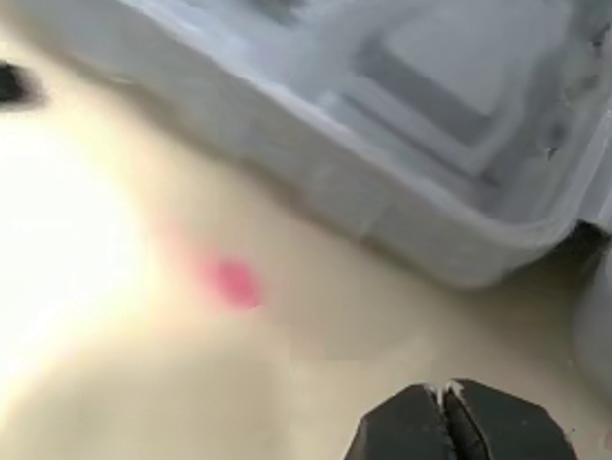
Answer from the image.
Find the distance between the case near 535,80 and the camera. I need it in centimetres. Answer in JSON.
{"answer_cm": 18.4}
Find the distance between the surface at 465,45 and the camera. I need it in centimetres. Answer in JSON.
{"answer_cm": 18.0}
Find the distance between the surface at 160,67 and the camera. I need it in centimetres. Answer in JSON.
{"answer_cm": 14.2}
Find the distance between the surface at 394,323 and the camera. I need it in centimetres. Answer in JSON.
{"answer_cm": 14.2}
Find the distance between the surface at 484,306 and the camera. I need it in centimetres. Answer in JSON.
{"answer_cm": 14.9}
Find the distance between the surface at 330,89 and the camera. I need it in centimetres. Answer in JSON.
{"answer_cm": 16.0}
